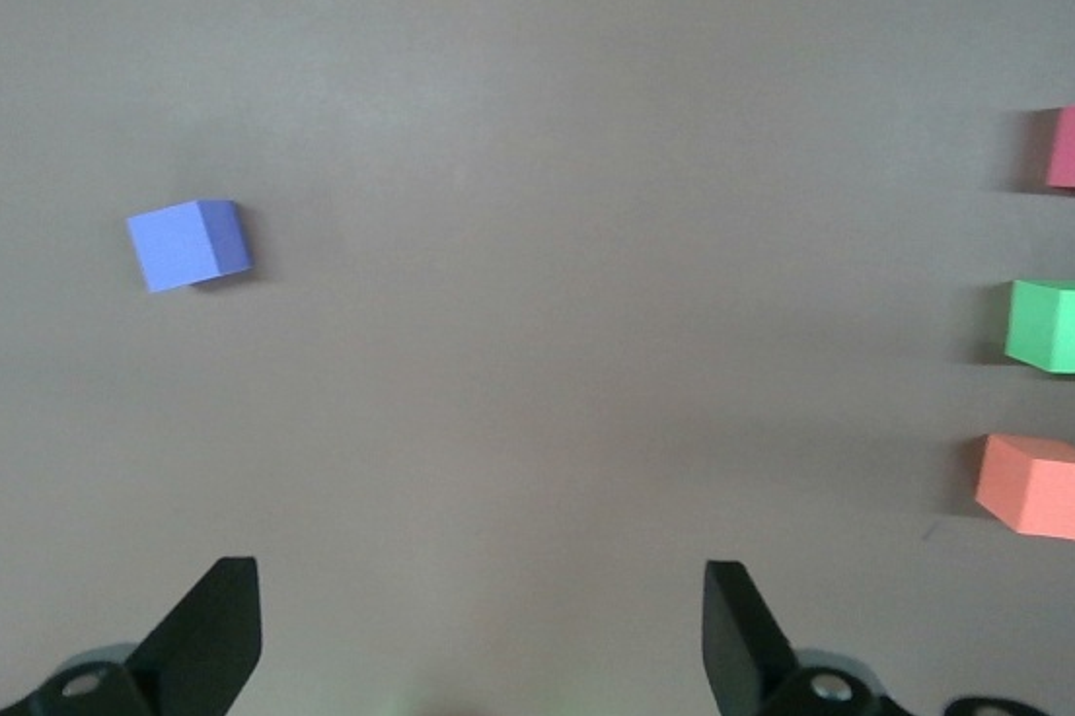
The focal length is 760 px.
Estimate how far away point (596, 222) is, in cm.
61.2
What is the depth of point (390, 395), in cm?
64.8
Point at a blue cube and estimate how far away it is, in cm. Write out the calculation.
Location: (191, 242)
Opposite edges: (137, 256), (239, 230)
Apparent size = √((239 - 137)² + (256 - 230)²) = 105 px
Actual size ≈ 7.9 cm
Distance = focal length · actual size / apparent size = 760 · 7.9 / 105 = 57.2 cm
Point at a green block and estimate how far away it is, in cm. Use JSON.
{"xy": [1070, 325], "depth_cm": 54.2}
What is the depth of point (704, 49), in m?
0.584
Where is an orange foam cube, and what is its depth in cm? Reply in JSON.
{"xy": [1048, 487], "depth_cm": 56.1}
